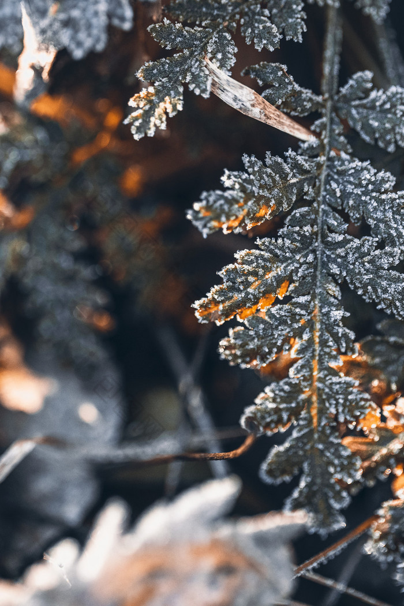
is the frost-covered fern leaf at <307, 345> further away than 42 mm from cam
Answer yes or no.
yes
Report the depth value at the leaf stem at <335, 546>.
73 mm
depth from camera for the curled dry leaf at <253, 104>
65 mm
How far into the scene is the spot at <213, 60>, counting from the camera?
64 mm
